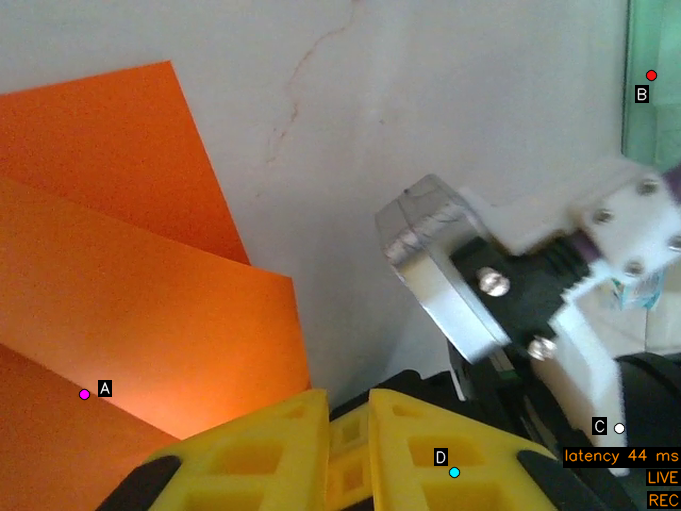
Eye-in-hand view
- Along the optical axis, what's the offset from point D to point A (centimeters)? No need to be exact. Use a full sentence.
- Measured from the camera, point A sits behind point D by 4 centimeters.
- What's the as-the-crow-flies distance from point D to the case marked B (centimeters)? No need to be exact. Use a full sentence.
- The estimated distance from the case marked B to point D is 46 centimeters.
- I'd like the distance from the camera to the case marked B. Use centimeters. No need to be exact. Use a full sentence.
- The case marked B lies at roughly 38 centimeters from the camera.
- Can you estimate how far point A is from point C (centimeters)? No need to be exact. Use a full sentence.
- The distance from point C to point A is 14 centimeters.
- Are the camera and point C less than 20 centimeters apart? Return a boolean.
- True
